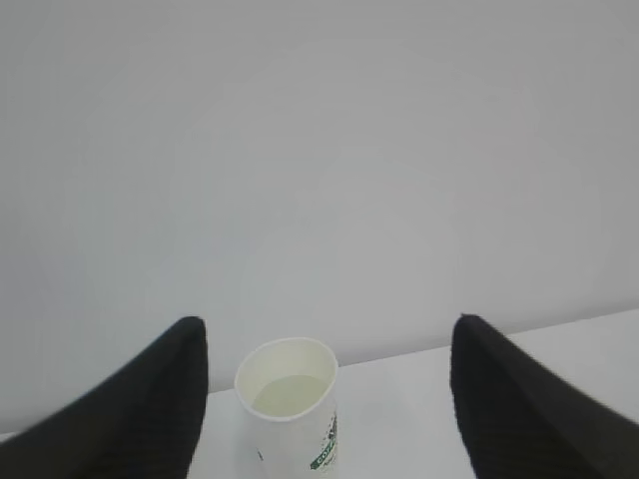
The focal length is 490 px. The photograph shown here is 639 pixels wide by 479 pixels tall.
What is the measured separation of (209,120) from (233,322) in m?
0.223

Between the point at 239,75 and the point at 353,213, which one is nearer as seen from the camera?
the point at 239,75

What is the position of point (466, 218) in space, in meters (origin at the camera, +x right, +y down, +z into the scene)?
(0.154, -0.005, 0.514)

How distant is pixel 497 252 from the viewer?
541 mm

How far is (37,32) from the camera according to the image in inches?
14.88

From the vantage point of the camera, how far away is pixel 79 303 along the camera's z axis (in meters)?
0.493

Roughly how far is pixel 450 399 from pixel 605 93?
1.090 ft

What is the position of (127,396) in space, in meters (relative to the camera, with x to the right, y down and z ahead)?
(-0.032, 0.029, 0.083)

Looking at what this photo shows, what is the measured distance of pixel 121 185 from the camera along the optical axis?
442 millimetres

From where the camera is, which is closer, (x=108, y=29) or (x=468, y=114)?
(x=108, y=29)

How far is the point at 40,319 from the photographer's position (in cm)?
49.4

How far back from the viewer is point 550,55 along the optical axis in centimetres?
44.7

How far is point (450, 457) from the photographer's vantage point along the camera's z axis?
42.8cm

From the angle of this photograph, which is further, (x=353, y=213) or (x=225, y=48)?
(x=353, y=213)

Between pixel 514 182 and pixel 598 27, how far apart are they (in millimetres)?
155

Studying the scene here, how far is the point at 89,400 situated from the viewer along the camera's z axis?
8.2 cm

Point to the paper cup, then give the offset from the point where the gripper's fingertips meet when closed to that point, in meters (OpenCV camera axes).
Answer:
[290, 400], offset (-0.026, 0.113, 0.282)

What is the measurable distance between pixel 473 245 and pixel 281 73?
276 mm
